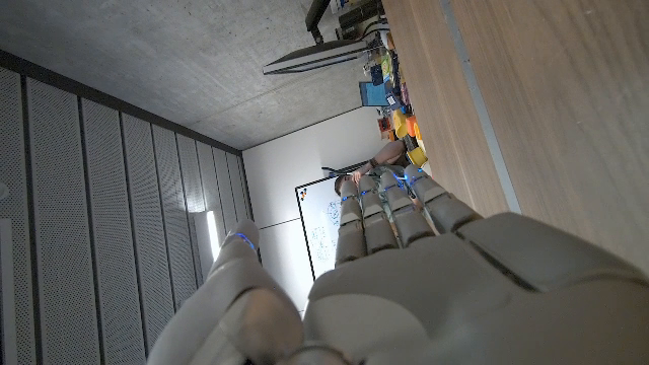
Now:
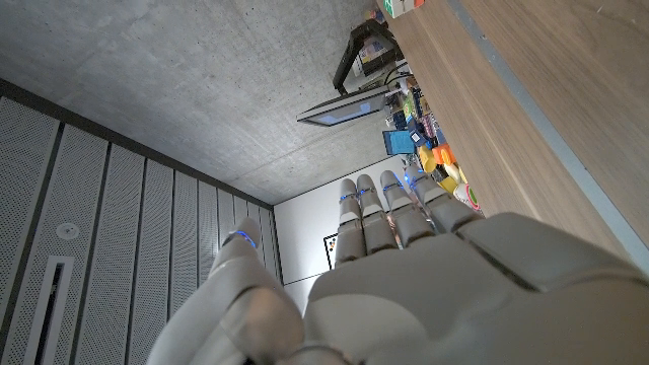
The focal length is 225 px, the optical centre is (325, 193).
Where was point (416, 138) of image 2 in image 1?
[391, 101]
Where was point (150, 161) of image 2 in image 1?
[85, 101]
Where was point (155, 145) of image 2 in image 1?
[88, 80]
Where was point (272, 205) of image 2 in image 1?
[240, 150]
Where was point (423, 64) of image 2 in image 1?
[404, 39]
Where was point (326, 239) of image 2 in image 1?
[297, 189]
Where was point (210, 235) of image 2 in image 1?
[173, 185]
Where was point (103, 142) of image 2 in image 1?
[13, 75]
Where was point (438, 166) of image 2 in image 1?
[411, 137]
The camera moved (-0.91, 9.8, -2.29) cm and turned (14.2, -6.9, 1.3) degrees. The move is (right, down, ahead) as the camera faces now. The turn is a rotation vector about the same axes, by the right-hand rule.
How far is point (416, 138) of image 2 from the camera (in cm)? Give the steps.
In image 1: (391, 101)
Lens distortion: small, but non-square pixels can throw off triangulation
Estimated depth ≈ 98.1 cm
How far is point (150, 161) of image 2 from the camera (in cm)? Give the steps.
In image 1: (85, 101)
Lens distortion: small, but non-square pixels can throw off triangulation
Estimated depth ≈ 155.4 cm
